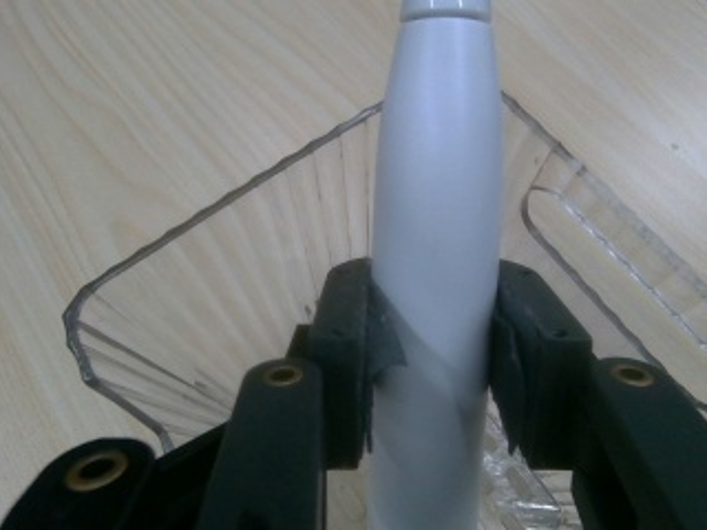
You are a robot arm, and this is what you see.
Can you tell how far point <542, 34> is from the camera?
268 mm
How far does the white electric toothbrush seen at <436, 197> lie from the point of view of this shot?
83 mm
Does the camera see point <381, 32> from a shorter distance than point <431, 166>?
no
